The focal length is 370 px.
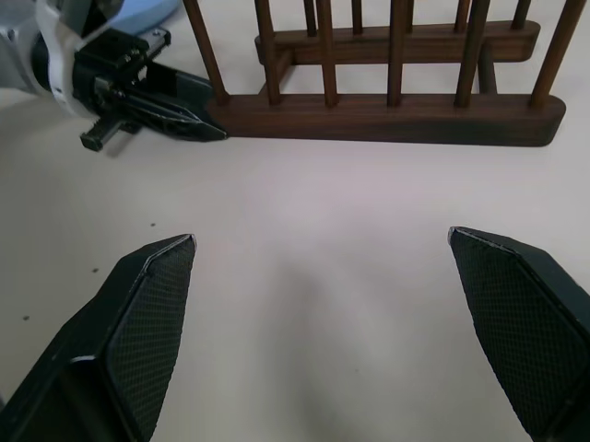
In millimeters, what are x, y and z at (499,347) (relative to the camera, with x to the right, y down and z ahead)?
(45, 28, 78)

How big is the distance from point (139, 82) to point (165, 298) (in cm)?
22.0

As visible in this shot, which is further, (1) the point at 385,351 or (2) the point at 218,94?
(2) the point at 218,94

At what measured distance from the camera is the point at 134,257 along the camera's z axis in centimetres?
7.5

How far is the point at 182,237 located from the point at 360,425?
9.0 cm

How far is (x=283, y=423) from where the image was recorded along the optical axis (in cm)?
13.1

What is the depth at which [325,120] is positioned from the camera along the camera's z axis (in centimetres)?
22.5

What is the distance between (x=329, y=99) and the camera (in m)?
0.22

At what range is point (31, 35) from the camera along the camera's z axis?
233 mm

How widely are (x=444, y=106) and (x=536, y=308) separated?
0.17 m

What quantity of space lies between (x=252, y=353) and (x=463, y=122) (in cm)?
16.4

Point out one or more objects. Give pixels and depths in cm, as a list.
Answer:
- rack (387, 114): 21.2 cm

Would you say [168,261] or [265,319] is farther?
[265,319]

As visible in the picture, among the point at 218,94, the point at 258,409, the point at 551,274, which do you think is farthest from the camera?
the point at 218,94

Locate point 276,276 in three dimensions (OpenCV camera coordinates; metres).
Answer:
(-0.007, 0.026, 0.172)

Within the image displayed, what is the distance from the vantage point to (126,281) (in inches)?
2.68

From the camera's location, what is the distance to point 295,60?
0.30 metres

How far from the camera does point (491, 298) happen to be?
8.1 cm
